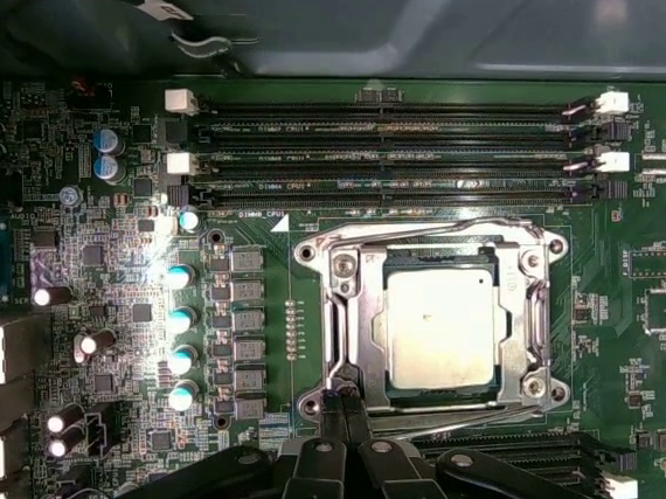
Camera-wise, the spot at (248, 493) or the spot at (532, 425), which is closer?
the spot at (248, 493)
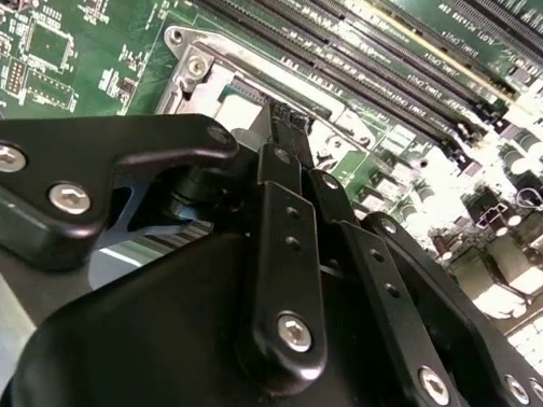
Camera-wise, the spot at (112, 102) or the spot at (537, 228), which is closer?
the spot at (112, 102)
